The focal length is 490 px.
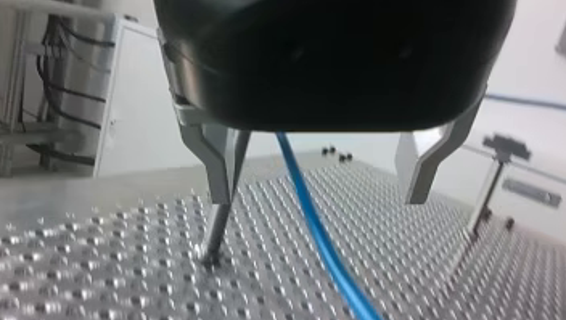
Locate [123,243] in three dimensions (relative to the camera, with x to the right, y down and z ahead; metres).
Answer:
(-0.099, 0.052, 0.301)

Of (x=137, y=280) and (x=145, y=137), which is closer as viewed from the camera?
(x=137, y=280)

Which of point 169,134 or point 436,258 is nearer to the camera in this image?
point 436,258

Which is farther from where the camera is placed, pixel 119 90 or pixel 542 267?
pixel 119 90

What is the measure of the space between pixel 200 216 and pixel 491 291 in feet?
0.81

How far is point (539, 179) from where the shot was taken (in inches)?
40.85

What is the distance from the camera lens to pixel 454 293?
37.6 centimetres

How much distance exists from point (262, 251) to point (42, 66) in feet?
6.14

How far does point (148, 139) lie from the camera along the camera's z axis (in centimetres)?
160.0

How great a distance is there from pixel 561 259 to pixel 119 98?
142.6cm

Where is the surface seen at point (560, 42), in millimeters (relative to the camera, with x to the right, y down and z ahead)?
(690, -292, 1228)

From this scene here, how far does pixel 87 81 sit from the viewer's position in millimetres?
1999

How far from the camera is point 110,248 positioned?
290 mm

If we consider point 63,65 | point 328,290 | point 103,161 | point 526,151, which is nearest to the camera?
point 328,290

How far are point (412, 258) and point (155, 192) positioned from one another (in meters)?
0.23

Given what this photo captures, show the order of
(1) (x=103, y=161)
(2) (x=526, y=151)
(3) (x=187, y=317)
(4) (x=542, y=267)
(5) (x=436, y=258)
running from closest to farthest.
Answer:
(3) (x=187, y=317) → (5) (x=436, y=258) → (2) (x=526, y=151) → (4) (x=542, y=267) → (1) (x=103, y=161)

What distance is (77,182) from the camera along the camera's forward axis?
0.37 meters

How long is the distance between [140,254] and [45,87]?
1900 millimetres

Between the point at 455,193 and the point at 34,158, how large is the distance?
1.68 metres

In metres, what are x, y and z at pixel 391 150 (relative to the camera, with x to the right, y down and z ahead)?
(0.266, -0.024, 1.198)

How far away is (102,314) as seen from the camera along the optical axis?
0.763ft

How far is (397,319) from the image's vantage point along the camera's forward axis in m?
0.31

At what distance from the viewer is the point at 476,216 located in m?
0.53
